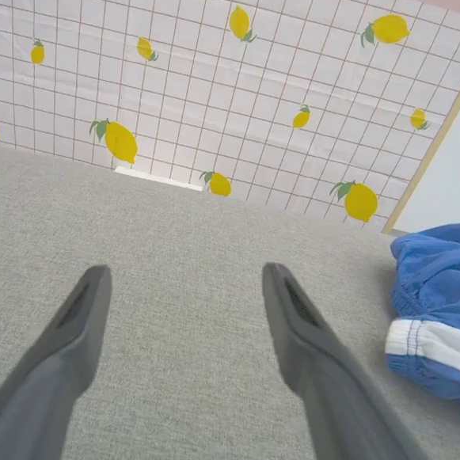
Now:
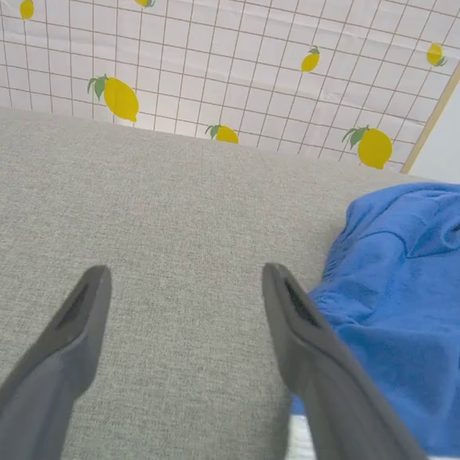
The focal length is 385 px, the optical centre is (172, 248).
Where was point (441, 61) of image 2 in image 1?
[424, 125]
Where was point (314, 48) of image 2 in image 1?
[305, 107]
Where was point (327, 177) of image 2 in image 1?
[305, 235]
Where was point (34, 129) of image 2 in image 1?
[33, 174]
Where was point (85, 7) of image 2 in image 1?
[93, 57]
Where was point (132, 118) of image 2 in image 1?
[130, 160]
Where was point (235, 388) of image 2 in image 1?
[198, 438]
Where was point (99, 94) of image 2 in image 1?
[100, 136]
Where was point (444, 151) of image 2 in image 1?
[429, 206]
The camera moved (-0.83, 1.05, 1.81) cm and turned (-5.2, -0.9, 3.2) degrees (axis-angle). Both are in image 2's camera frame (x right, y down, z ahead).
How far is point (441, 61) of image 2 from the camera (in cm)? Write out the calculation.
Same point in image 1: (424, 125)
Lens distortion: too large to triangulate
Estimated depth ≈ 74.6 cm
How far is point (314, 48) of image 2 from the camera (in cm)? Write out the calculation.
Same point in image 1: (305, 107)
Lens distortion: small
With the camera's turn undone = (305, 107) rotated by (5.2, 0.9, -3.2) degrees = (308, 57)
Shift in y = 57 − 48 = 9 px, too small to triangulate
Estimated depth ≈ 76.1 cm
